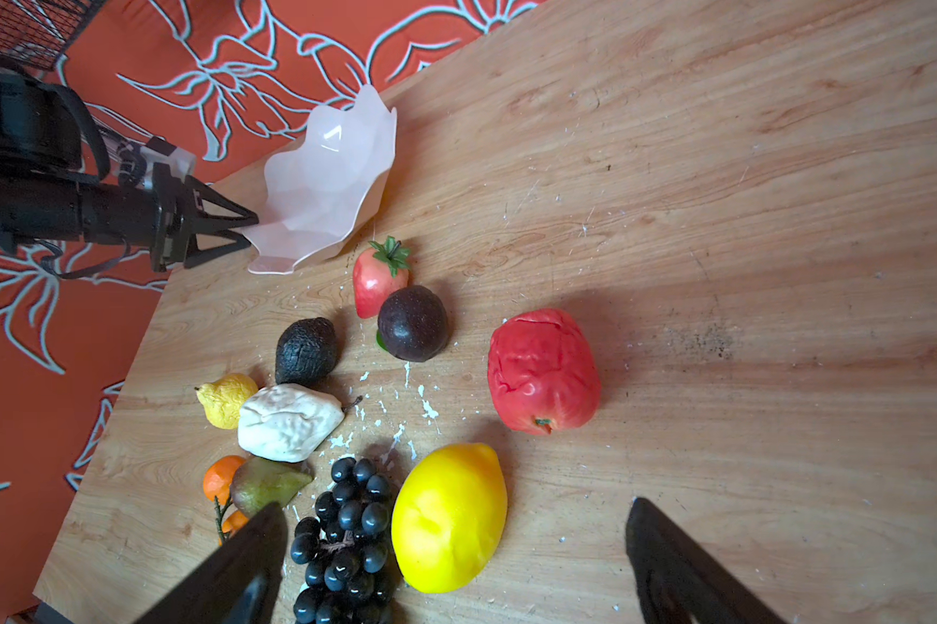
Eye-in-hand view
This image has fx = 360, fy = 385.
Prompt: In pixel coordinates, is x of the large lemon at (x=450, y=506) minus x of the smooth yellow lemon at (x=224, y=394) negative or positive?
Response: positive

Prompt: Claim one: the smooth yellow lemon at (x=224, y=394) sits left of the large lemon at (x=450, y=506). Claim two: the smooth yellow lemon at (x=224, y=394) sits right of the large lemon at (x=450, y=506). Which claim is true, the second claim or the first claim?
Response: the first claim

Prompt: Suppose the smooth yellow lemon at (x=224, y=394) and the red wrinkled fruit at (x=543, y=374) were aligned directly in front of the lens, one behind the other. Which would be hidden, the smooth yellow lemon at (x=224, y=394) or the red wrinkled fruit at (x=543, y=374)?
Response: the smooth yellow lemon

